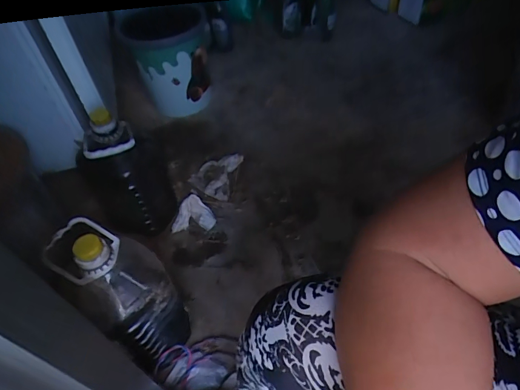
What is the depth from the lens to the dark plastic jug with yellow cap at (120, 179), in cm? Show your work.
Opposite edges: (90, 112), (163, 229)
Real span across the view ≈ 31.0 cm
Span in the image = √((163 − 90)² + (229 − 112)²) = 138 px
Focal length ≈ 380 px
Distance = focal length × real span ÷ span in the image = 380 × 31.0 ÷ 138 = 85.4 cm
